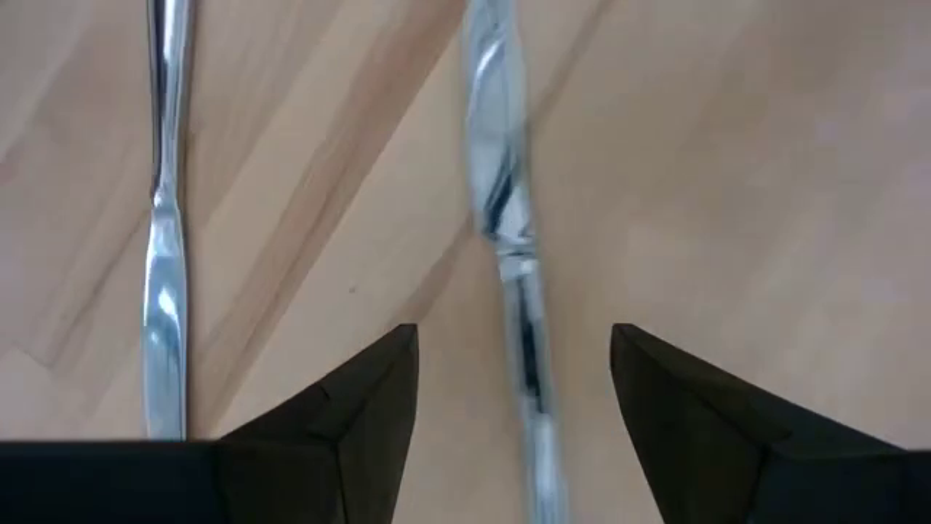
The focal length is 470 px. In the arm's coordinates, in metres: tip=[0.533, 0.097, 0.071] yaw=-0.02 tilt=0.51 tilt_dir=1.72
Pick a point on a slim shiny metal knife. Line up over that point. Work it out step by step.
Slim shiny metal knife: pixel (508, 277)
Spot straight below the gripper: (513, 342)
Gap right in the picture ≈ -0.001 m
Gap up in the picture ≈ 0.025 m
Picture right, in the arm's axes = (cos(yaw), sin(yaw)) = (cos(-0.02), sin(-0.02)) = (1.000, -0.020)
Picture up, in the arm's axes = (-sin(yaw), cos(yaw)) = (0.020, 1.000)
Move = gap right × picture right + gap up × picture up = -0.001 × (1.000, -0.020) + 0.025 × (0.020, 1.000) = (-0.001, 0.025) m
Goal = tip + move = (0.533, 0.097) + (-0.001, 0.025) = (0.532, 0.122) m
Distance to move = √((-0.001)² + 0.025²) = 0.025 m
Lined up before moving (within 0.02 m)? 0.025 ≥ 0.02, so no
